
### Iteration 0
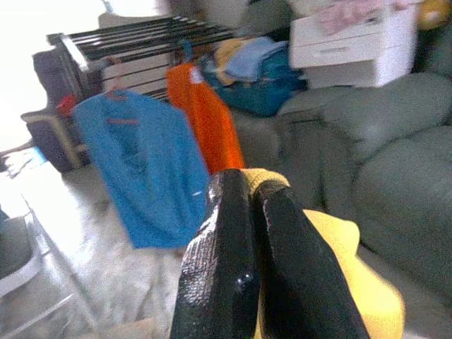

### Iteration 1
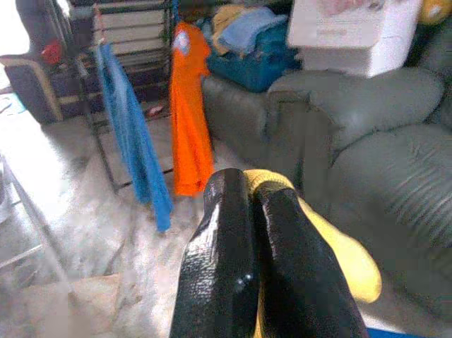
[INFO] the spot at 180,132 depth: 89.4cm
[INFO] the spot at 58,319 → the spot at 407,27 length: 151.4cm
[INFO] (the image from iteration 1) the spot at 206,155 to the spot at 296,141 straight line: 34.3cm
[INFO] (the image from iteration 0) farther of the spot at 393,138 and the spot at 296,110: The spot at 296,110
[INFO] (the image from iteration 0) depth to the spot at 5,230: 83.4cm
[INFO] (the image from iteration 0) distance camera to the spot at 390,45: 96.9cm
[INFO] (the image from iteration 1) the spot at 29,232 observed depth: 106.9cm
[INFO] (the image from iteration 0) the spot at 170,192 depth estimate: 88.3cm
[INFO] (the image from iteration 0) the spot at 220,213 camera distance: 7.1cm
